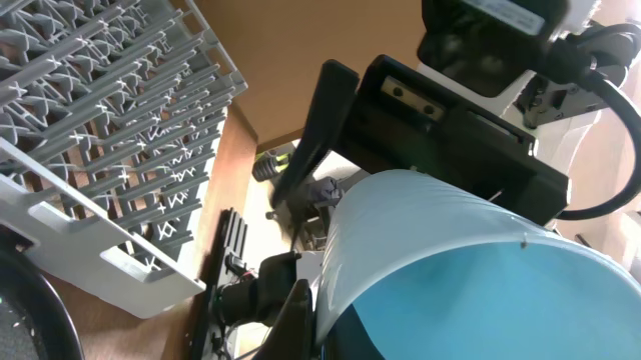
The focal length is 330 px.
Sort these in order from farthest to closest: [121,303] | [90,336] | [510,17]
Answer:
[121,303] → [90,336] → [510,17]

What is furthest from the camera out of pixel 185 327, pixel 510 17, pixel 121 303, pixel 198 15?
pixel 198 15

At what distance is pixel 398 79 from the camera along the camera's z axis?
7.03 inches

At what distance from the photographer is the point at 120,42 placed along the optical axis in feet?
1.621

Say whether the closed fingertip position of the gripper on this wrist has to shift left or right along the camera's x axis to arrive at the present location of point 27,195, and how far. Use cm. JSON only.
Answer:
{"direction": "left", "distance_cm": 23.7}

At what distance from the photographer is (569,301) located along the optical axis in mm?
90

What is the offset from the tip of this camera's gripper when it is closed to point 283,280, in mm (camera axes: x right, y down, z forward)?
(-50, 105, 355)

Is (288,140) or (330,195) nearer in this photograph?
(288,140)

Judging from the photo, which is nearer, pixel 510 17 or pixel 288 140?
pixel 510 17

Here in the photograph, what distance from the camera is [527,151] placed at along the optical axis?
6.47 inches

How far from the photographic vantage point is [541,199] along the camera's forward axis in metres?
0.152

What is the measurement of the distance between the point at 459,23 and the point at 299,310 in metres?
0.130

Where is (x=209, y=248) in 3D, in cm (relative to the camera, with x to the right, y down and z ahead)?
(-19.1, 11.7, 55.9)

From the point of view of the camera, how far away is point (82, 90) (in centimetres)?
40.8

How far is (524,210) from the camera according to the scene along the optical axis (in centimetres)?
15.3

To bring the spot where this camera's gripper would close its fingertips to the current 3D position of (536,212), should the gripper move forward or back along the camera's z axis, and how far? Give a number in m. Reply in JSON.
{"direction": "forward", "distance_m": 0.057}

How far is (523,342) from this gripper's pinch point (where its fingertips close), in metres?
0.067

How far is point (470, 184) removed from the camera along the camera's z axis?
0.590 feet

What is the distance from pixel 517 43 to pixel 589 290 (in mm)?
92

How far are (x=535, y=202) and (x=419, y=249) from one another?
11.4cm

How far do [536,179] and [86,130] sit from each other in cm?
44.5

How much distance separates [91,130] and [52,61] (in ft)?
0.454

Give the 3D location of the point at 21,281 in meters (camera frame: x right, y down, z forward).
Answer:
(-0.263, 0.089, 0.283)

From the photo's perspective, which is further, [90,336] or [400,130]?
[90,336]

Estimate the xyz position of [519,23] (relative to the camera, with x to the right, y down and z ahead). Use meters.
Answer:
(0.074, -0.059, 0.120)

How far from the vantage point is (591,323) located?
0.088 metres

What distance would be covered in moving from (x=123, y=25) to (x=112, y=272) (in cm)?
39.7
